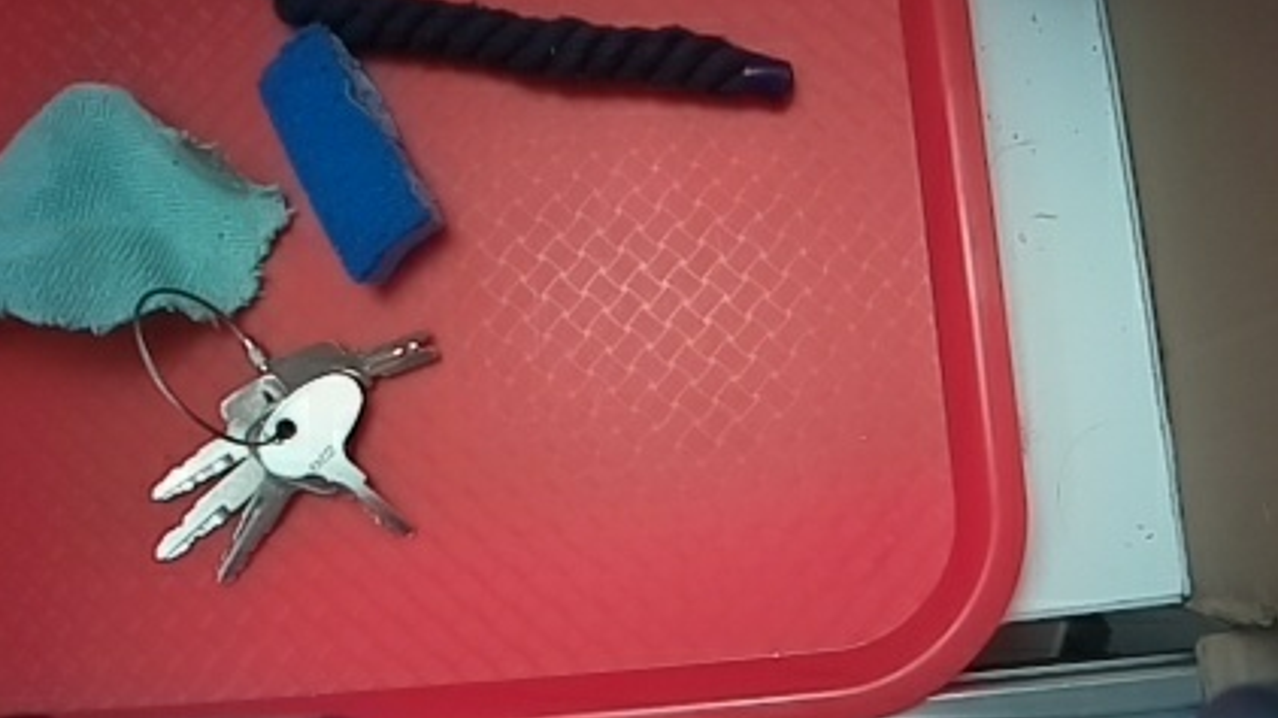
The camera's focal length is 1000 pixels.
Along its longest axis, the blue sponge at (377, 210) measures 7.2 centimeters.
